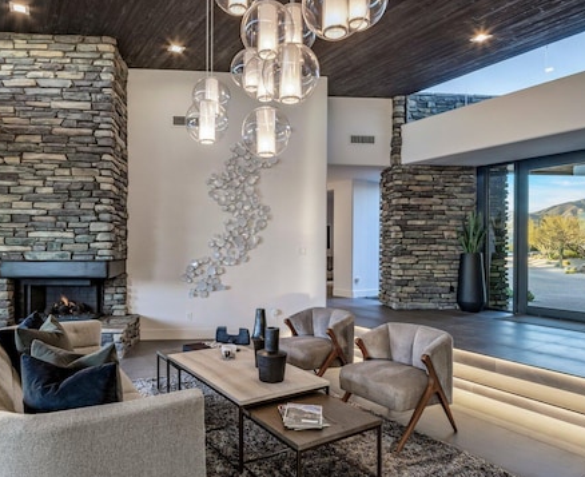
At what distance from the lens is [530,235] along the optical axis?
22.6 ft

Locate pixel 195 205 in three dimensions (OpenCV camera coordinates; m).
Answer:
(-1.36, -0.47, 6.02)

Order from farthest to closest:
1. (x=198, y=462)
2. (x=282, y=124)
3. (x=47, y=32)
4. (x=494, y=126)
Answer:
(x=494, y=126)
(x=47, y=32)
(x=282, y=124)
(x=198, y=462)

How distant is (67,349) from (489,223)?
664 cm

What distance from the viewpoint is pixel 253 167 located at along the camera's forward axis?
6.15 meters

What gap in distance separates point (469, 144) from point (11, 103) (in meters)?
5.91

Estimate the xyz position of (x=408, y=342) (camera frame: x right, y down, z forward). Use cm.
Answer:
(90, 82, 357)

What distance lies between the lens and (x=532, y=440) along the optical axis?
3.26 m

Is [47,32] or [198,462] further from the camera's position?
[47,32]

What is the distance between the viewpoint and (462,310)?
23.9 ft

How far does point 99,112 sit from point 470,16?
13.9ft

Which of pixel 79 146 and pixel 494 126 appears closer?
pixel 79 146

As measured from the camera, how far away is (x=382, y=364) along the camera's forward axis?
11.4 ft

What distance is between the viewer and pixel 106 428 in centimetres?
160

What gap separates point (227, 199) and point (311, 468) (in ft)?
13.3

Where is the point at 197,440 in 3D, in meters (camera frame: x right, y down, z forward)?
(-0.40, 0.84, 1.82)

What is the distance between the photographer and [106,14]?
14.5 feet

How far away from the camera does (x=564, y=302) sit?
649cm

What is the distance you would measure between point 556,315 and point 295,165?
429cm

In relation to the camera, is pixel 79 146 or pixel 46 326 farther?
pixel 79 146

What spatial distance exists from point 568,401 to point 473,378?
0.82 metres

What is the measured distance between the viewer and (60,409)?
5.68ft

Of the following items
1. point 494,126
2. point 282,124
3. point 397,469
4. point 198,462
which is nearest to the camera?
point 198,462
